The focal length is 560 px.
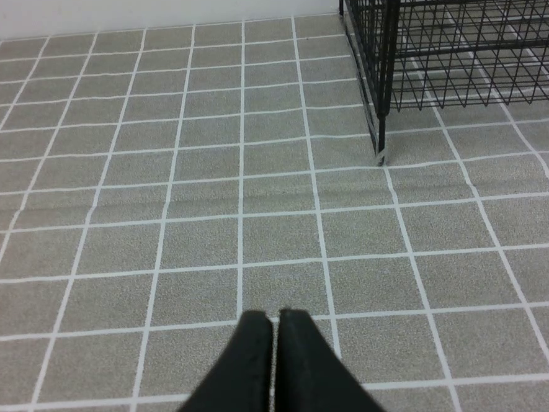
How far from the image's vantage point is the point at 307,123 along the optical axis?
1.555ft

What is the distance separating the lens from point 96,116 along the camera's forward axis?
50.5 centimetres

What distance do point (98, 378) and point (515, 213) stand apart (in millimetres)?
282

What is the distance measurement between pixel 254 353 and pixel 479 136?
0.394m

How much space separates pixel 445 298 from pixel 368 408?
26.7cm

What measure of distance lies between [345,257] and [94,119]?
276mm

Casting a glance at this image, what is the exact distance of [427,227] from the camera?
0.372 meters

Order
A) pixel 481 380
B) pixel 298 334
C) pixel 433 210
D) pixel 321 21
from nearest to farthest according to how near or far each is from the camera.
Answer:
pixel 298 334, pixel 481 380, pixel 433 210, pixel 321 21

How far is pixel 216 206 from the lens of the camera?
0.403m

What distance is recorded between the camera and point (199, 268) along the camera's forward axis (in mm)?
359

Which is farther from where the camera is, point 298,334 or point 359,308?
point 359,308

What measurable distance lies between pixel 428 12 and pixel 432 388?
0.438 m

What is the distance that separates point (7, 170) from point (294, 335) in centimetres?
42.0

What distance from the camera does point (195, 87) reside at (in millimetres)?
534

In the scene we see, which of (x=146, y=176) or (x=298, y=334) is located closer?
(x=298, y=334)

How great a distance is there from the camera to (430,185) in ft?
1.326

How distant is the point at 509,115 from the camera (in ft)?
1.516

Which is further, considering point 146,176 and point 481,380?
point 146,176

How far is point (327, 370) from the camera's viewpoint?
0.290 ft

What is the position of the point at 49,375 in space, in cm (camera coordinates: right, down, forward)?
(-12.4, 9.3, 30.6)

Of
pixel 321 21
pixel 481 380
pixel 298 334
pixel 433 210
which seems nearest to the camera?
pixel 298 334

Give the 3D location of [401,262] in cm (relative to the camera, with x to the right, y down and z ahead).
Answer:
(7.9, 3.6, 35.1)

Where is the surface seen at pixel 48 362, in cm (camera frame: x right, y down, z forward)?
(-12.7, 8.8, 31.2)
